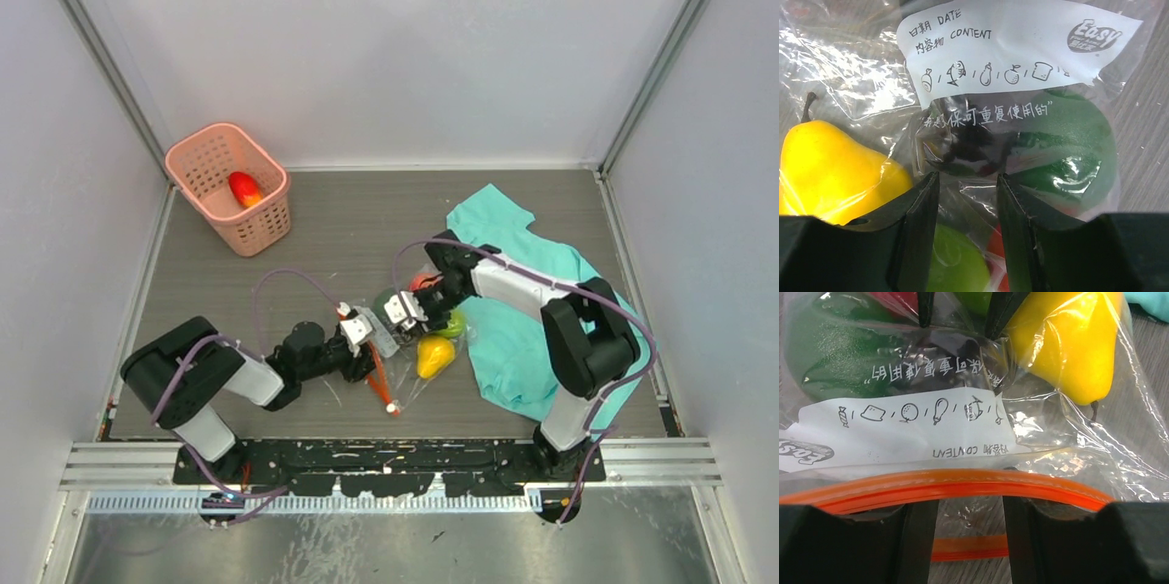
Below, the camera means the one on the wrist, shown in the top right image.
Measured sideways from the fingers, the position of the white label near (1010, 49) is 0.9 inches right.
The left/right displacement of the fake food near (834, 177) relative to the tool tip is 2.9 inches left.
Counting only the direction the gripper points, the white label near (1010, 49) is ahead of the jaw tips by 1.6 inches.
